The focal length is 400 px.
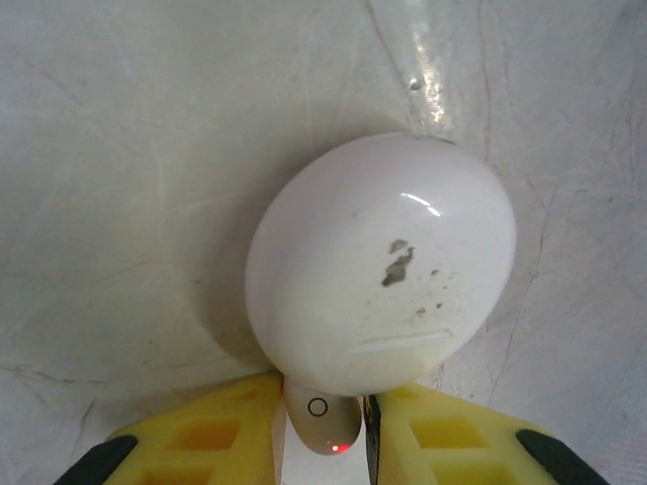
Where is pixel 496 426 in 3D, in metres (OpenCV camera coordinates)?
(0.029, 0.030, 0.064)

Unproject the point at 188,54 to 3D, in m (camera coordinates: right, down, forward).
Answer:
(-0.017, -0.025, 0.052)

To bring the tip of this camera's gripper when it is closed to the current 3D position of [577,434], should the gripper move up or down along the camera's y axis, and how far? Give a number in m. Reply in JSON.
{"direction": "down", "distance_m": 0.064}

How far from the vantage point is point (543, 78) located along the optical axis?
0.248ft

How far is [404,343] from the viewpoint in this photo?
0.070 m

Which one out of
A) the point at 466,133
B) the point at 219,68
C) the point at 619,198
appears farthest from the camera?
the point at 619,198

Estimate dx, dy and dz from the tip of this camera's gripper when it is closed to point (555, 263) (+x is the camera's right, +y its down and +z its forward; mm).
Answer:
(65, -30, 18)

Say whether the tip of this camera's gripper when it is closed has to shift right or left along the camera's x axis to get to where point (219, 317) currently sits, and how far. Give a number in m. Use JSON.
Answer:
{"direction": "left", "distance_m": 0.020}

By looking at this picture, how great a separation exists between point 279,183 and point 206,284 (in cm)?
2.2

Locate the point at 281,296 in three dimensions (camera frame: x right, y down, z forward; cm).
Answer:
(-0.6, 0.8, 6.1)

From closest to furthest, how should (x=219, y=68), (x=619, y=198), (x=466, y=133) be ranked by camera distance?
1. (x=219, y=68)
2. (x=466, y=133)
3. (x=619, y=198)

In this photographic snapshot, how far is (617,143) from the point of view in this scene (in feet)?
0.309

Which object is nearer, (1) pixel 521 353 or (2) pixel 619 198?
(2) pixel 619 198

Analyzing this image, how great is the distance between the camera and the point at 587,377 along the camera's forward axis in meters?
0.166

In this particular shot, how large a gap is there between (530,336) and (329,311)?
0.315 feet

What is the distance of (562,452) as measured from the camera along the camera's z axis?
0.188 feet

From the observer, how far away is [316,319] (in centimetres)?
6.2

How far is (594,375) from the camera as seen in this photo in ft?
0.553

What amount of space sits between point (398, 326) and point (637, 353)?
0.170m

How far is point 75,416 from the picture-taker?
0.245 ft

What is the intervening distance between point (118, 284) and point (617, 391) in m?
0.227

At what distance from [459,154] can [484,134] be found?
2.1 centimetres

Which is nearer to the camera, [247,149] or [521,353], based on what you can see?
[247,149]

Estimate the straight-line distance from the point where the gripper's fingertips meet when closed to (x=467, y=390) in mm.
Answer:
62

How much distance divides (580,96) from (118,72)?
86mm

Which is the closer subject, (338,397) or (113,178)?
(113,178)

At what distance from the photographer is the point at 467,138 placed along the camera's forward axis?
0.076 m
